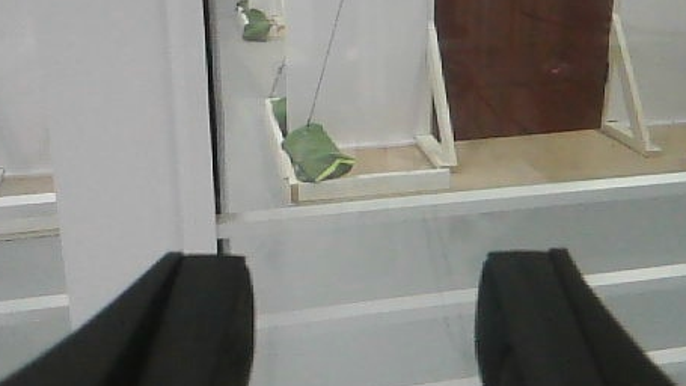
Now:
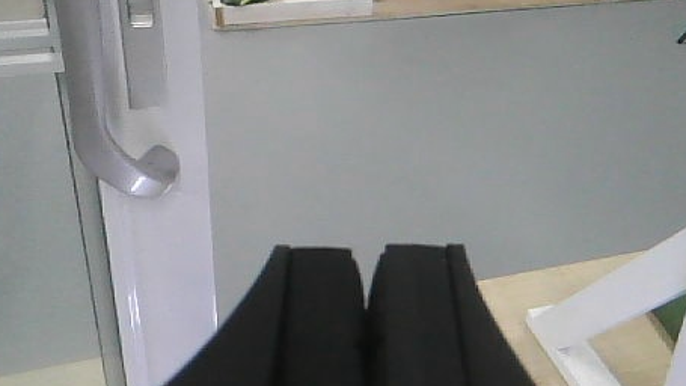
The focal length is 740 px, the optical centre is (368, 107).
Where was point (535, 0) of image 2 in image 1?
[621, 170]
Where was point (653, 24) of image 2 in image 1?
out of view
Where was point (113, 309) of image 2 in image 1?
out of view
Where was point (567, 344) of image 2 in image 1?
out of view
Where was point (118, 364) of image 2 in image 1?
out of view
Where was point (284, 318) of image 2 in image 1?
on the gripper
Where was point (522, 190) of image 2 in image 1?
out of view
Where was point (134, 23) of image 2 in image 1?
out of view
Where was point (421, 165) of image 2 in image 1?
hidden
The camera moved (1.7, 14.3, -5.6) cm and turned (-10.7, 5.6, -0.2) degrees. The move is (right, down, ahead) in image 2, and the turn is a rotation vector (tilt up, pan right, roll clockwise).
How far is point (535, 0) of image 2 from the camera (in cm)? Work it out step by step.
Same point in image 1: (621, 170)
Lens distortion: small
Corrected for the turn = (621, 170) rotated by (10.7, -5.6, 0.2) degrees = (543, 32)
Disparity in y = 32 − 0 = 32 px
Pixels from centre = 32 − 107 = -75 px
Depth = (focal length × move down − pixels from centre × move ahead) ÷ disparity = (740 × 14.3 − (-75) × (-5.6)) ÷ 32 = (10582 − 420) ÷ 32 = 10162 ÷ 32 = 317.6 cm
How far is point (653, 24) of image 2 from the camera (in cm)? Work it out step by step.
Same point in image 1: out of view, so can't triangulate
Estimated depth ≈ 304.5 cm
